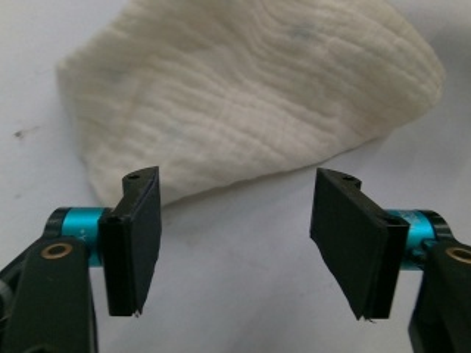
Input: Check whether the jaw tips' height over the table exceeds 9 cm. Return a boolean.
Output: false
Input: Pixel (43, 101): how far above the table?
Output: It's 0.0 cm up.
